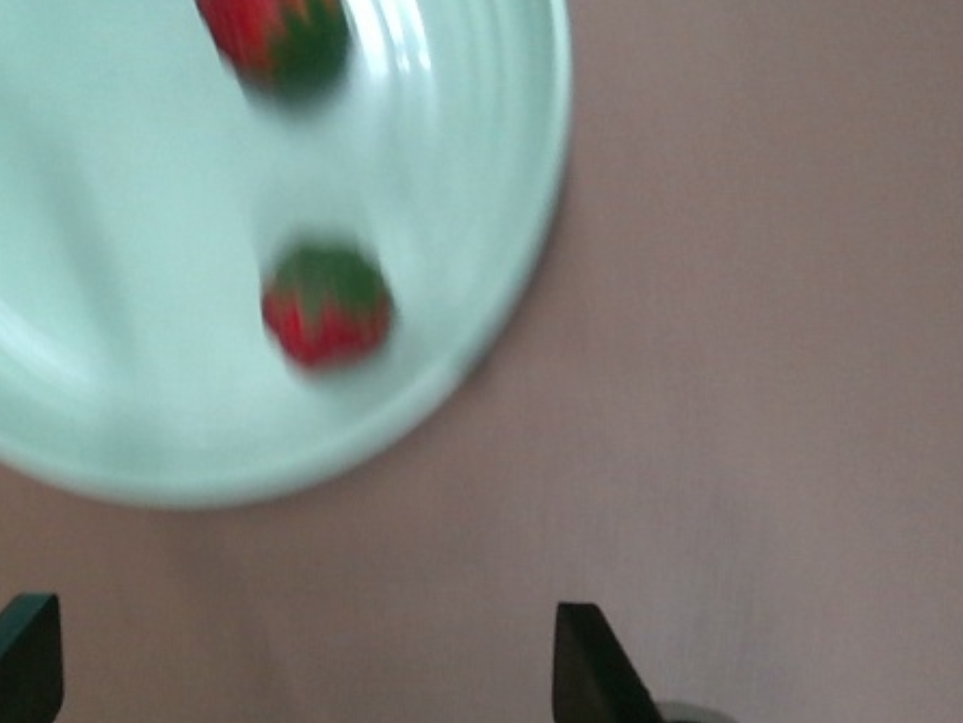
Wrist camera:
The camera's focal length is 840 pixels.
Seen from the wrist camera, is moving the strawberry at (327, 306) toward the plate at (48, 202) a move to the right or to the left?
left
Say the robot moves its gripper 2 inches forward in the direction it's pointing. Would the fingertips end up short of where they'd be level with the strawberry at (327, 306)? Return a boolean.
False
